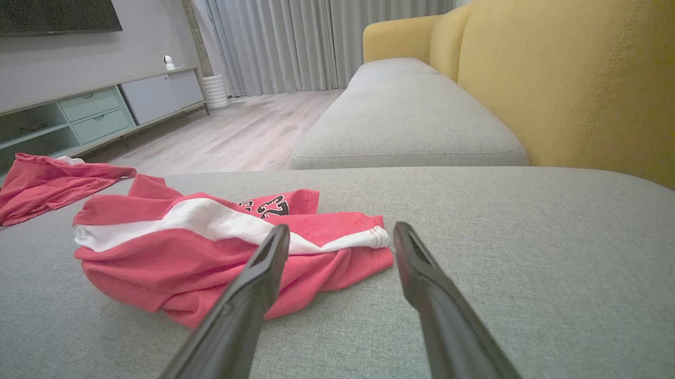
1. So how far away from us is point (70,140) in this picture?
1654 mm
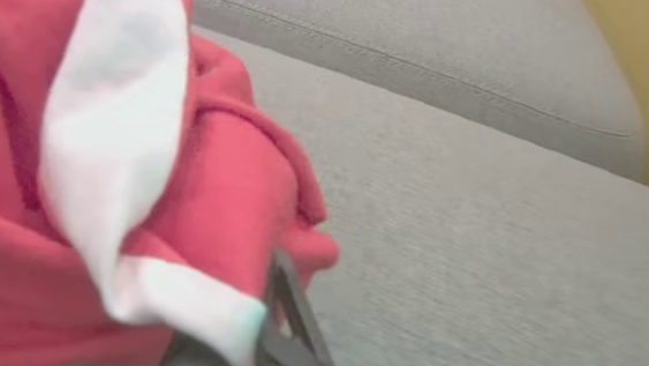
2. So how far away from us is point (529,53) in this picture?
546 mm
